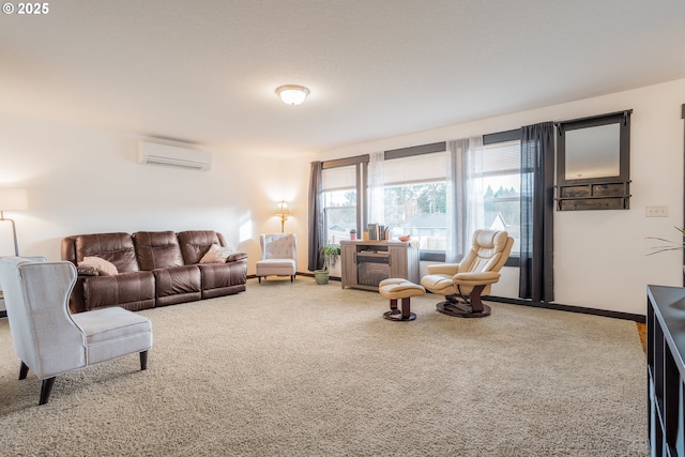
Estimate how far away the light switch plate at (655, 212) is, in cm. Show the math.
Edges: (645, 211), (668, 211)
Actual span ≈ 24.4 cm
Apparent span = 668 - 645 = 23 px
Focal length ≈ 350 px
Depth = focal length * actual span / apparent span = 350 * 24.4 / 23 = 371.3 cm
